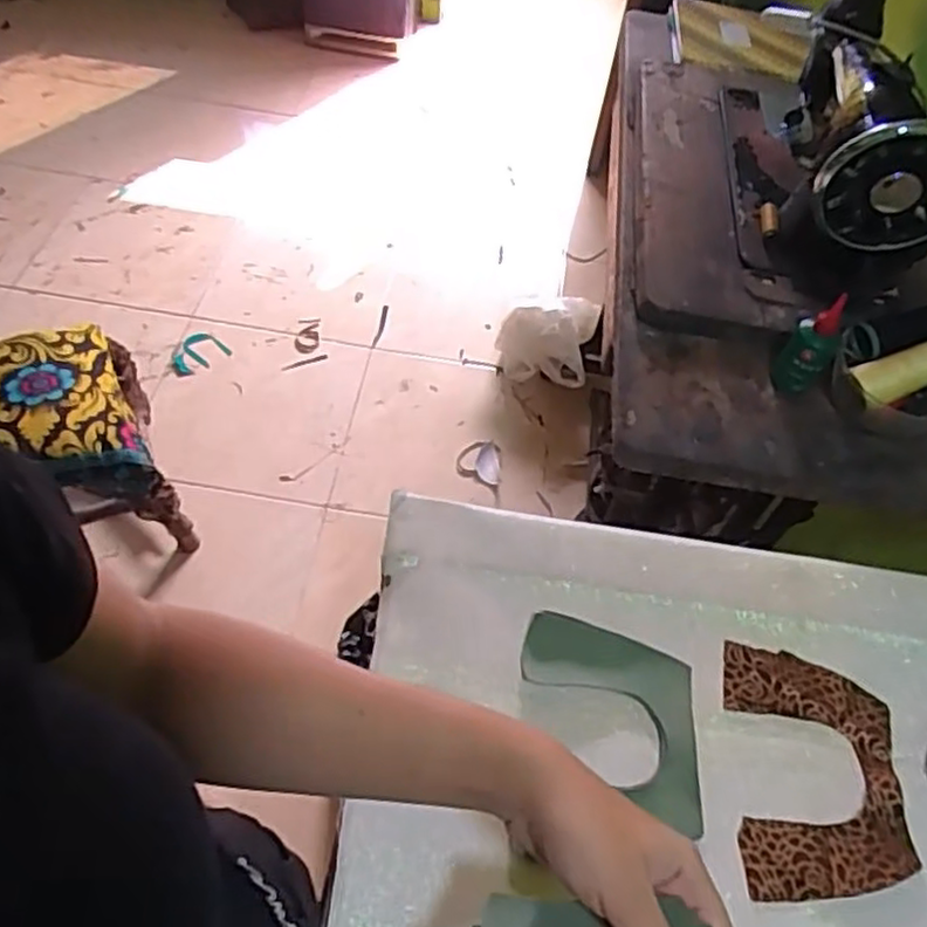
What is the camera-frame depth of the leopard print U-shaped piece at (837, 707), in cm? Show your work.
Edge pixels: (793, 654), (793, 902)
Physical size across the view: about 17.5 cm
Size in pixels = 902 - 654 = 248 px
Focal length: about 800 px
Depth = focal length * physical size / size in pixels = 800 * 17.5 / 248 = 56.5 cm
